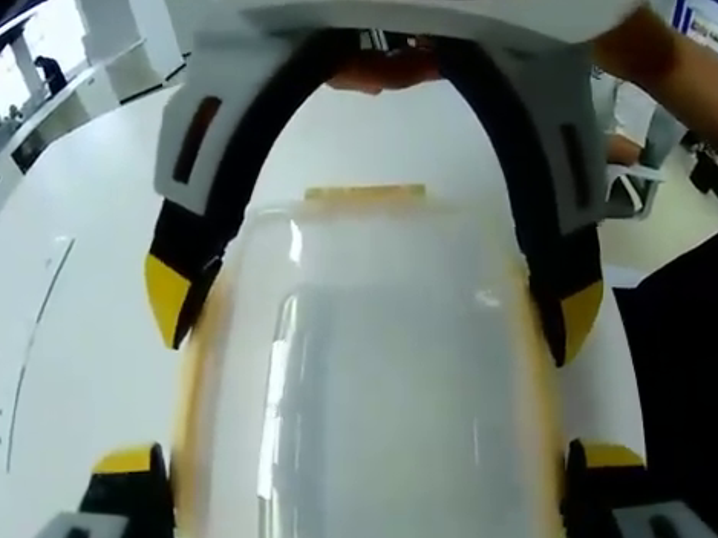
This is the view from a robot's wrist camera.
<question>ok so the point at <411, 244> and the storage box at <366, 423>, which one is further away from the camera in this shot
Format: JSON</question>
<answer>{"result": "point at <411, 244>"}</answer>
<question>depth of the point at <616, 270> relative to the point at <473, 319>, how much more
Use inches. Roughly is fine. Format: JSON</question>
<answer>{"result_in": 9}</answer>
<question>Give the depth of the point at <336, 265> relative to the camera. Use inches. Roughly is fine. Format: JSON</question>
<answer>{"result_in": 9}</answer>
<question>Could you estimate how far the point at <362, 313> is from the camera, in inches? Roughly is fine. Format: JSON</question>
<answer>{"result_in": 8}</answer>
